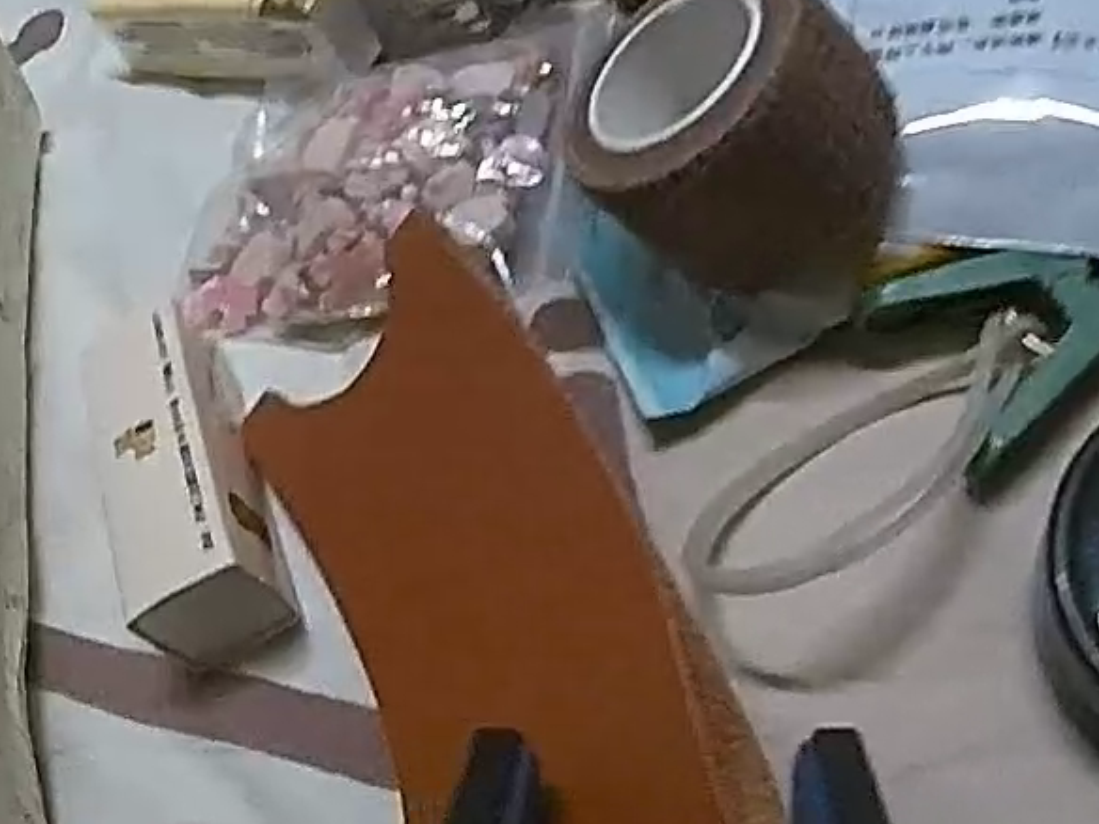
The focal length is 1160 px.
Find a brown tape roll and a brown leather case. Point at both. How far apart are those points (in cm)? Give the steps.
Brown tape roll: pixel (734, 123), depth: about 13.4 cm
Brown leather case: pixel (493, 574), depth: about 12.5 cm
Offset in the image plane: about 5.9 cm
Depth offset = 13.4 - 12.5 = 0.9 cm
Total distance = sqrt(offset in the image plane^2 + depth offset^2) = sqrt(5.9^2 + 0.9^2) = 6.0 cm
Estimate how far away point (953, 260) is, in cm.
15.3
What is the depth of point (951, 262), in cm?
15.2
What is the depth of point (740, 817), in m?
0.116
